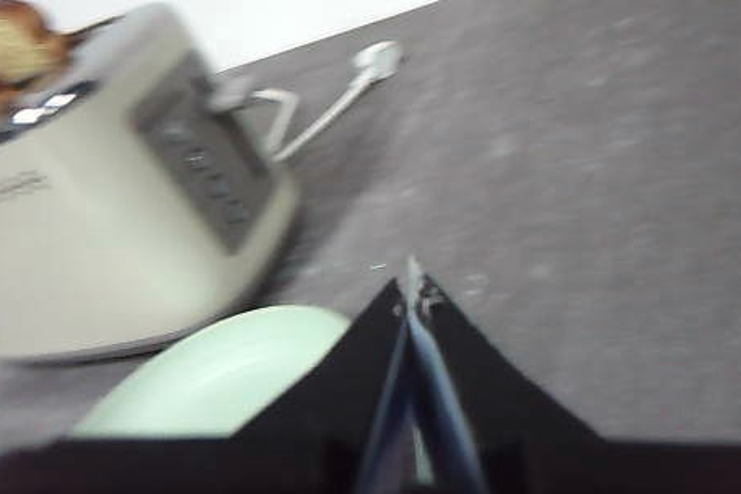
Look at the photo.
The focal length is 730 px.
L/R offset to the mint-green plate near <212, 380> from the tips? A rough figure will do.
113mm to the left.
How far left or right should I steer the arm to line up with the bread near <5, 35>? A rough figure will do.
230mm to the left, roughly.
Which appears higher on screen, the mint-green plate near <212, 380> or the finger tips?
In the image, the finger tips appear higher than the mint-green plate near <212, 380>.
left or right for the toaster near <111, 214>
Left for the toaster near <111, 214>.
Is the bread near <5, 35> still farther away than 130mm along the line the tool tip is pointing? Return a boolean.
True
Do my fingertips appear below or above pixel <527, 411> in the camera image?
In the camera image, the fingertips are above pixel <527, 411>.
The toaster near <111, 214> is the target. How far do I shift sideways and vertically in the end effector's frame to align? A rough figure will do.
Move 163mm to the left and 104mm down.
